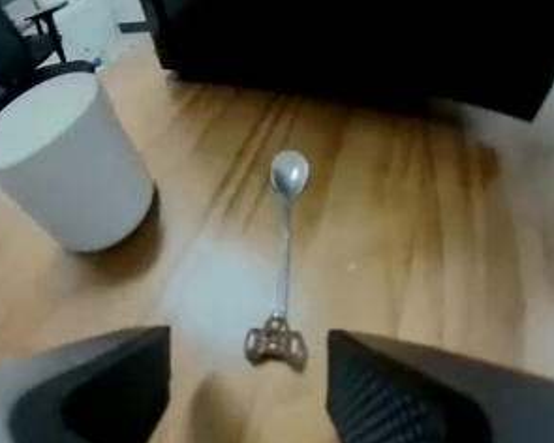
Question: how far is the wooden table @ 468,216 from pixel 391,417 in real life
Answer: About 16.6 cm.

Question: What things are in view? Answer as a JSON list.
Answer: ["spoon", "white cup", "wooden table", "black object", "chair", "gripper fingers"]

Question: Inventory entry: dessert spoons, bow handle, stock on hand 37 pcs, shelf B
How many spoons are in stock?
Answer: 37 pcs

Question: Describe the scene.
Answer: A small metal spoon with a bow-shaped handle end lies on a wood-grain tabletop, with a white cup to its left. A large black object stands behind them, and part of a dark chair shows in the background. Two dark gripper fingers reach in from the bottom of the picture.

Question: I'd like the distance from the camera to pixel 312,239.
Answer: About 17.9 cm.

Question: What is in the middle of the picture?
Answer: A small metal spoon

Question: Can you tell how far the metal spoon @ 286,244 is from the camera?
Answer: About 17.8 cm.

